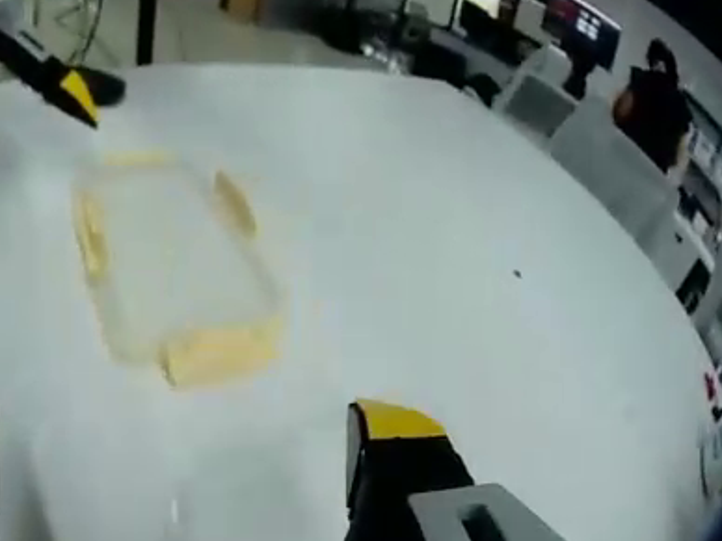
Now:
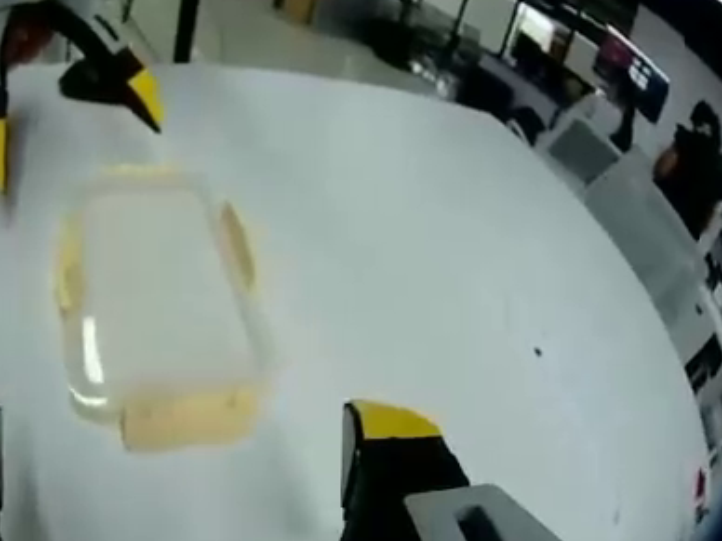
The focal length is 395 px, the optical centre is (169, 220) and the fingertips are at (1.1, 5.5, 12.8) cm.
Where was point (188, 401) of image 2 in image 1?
[219, 334]
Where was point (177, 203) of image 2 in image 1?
[171, 181]
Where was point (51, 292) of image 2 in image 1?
[74, 260]
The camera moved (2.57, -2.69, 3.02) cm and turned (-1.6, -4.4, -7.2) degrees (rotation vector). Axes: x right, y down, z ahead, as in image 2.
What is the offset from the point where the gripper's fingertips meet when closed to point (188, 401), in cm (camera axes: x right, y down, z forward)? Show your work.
Match in image 1: (219, 334)
Lens distortion: too large to triangulate
Estimated depth ≈ 17.6 cm
Right of the camera ≈ 0.9 cm
Down from the camera ≈ 8.7 cm
Offset = (right, down, depth) − fingertips = (0.9, 8.7, 17.6) − (1.1, 5.5, 12.8) = (-0.2, 3.2, 4.8) cm
Between the fingers? no
